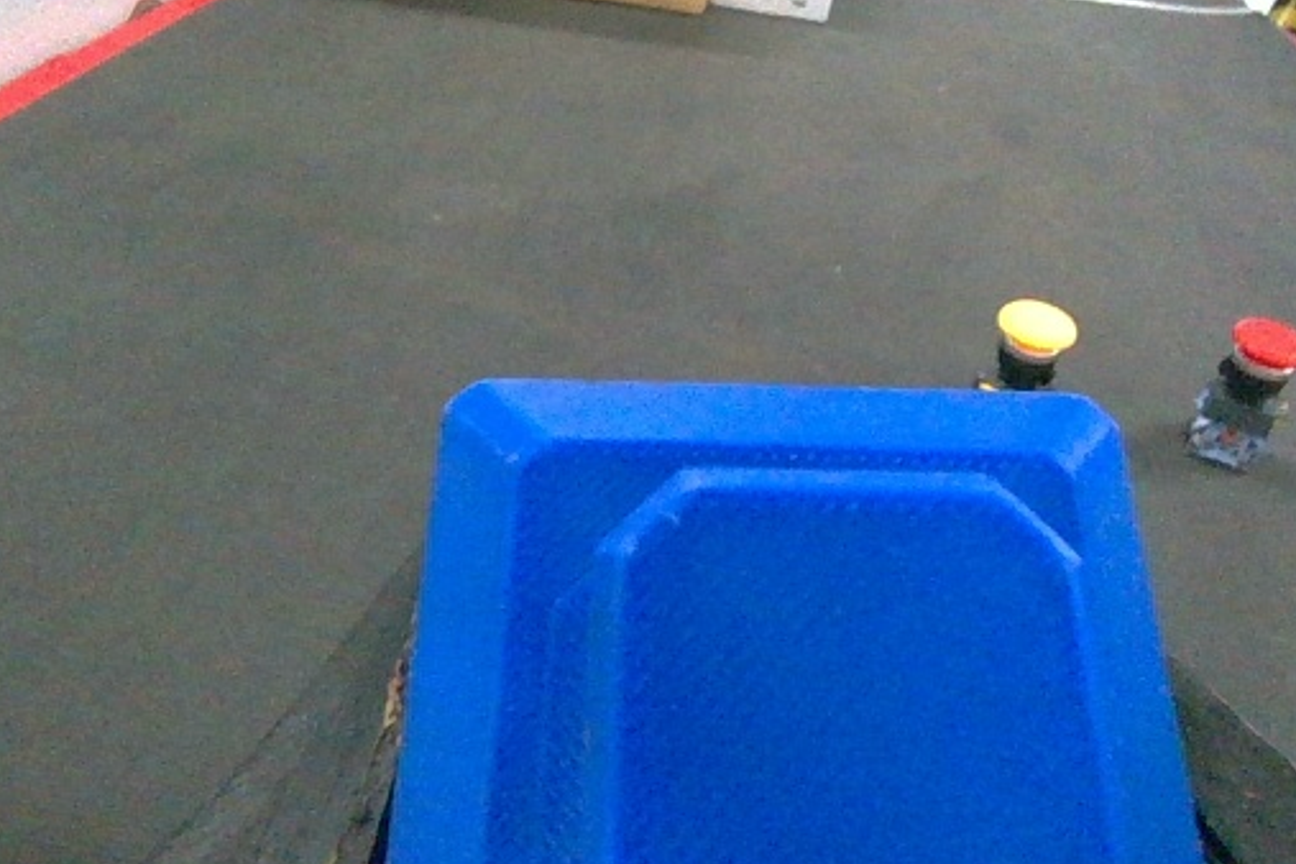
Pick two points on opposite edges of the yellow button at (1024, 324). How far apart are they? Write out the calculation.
Actual size ≈ 3.9 cm
Opposite edges: (997, 313), (1071, 343)
Size in the image = √((1071 - 997)² + (343 - 313)²) = 80 px
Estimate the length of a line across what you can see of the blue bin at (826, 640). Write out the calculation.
Actual size ≈ 4.8 cm
Opposite edges: (417, 640), (1156, 640)
Size in the image = 1156 - 417 = 739 px
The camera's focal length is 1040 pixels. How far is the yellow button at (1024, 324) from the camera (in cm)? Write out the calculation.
Distance = focal length × actual size / size in the image = 1040 × 3.9 / 80 = 50.7 cm
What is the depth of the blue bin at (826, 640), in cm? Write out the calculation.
Distance = focal length × actual size / size in the image = 1040 × 4.8 / 739 = 6.8 cm
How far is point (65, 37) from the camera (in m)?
0.93
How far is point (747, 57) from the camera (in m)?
1.09
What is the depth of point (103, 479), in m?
0.49
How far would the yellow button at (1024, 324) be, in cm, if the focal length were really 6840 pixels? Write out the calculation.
Distance = focal length × actual size / size in the image = 6840 × 3.9 / 80 = 333.4 cm
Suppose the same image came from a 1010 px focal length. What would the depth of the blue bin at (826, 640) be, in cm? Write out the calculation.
Distance = focal length × actual size / size in the image = 1010 × 4.8 / 739 = 6.6 cm
